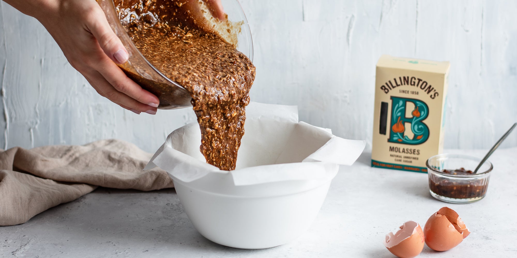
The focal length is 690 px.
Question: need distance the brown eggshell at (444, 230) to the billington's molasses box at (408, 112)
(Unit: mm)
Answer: 257 millimetres

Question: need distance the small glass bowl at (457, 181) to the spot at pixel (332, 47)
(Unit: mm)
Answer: 289 millimetres

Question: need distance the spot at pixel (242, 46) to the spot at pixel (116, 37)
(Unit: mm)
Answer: 196 millimetres

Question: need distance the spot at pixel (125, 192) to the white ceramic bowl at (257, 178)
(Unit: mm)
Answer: 309 millimetres

